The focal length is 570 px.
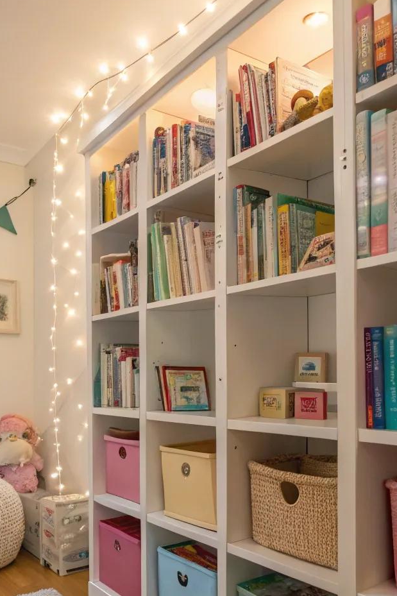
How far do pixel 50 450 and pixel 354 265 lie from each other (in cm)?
253

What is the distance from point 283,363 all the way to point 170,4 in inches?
58.5

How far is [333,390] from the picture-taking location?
1.51 metres

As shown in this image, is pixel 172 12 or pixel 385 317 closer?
pixel 385 317

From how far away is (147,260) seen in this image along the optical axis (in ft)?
6.85

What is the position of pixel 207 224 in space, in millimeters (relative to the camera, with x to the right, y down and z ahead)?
(31, -240, 1935)

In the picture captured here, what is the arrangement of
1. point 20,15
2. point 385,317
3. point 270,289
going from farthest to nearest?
point 20,15, point 270,289, point 385,317

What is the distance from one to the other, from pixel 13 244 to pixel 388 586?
3.00 m

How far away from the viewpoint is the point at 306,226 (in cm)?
157

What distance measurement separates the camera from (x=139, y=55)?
2.65m

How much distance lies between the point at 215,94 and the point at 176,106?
36 cm

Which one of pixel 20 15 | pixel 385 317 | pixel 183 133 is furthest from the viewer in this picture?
pixel 20 15

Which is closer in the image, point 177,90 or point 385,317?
point 385,317

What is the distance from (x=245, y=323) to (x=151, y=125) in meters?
0.90

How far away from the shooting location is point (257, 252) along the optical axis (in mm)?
1622

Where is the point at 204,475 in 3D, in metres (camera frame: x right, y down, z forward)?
(0.02, 0.56, 1.74)

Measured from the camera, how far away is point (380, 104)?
52.3 inches

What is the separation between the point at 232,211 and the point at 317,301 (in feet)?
1.32

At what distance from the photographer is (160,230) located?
202 cm

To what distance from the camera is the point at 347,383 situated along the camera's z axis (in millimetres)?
1251

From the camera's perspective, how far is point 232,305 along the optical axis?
166cm

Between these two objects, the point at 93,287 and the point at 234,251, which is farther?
the point at 93,287

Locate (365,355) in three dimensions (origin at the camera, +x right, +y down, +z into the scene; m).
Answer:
(0.37, 0.13, 1.25)
